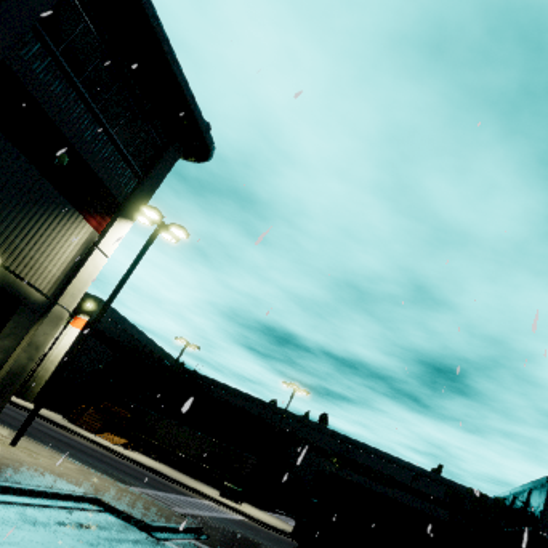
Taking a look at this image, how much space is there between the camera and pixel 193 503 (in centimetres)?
2929

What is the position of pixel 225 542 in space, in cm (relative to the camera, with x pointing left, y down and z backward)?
(178, 1070, -2062)

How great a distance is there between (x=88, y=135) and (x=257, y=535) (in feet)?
69.4

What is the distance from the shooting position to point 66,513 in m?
14.2

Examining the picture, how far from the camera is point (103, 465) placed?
28833mm

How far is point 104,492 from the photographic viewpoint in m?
18.2

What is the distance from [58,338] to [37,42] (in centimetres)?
3749

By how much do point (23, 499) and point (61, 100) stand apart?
1179 cm

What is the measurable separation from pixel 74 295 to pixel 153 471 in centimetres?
2122

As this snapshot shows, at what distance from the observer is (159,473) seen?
1470 inches

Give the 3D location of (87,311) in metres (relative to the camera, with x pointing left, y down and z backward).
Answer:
(17.02, 3.71, -52.34)

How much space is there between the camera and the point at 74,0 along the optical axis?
674 inches

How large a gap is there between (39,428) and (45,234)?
19.0m

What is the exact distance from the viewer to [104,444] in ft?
131

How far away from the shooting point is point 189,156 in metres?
24.3

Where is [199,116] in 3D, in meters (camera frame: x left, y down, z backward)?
(2.78, -6.35, -21.90)

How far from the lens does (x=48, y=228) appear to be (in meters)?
19.1
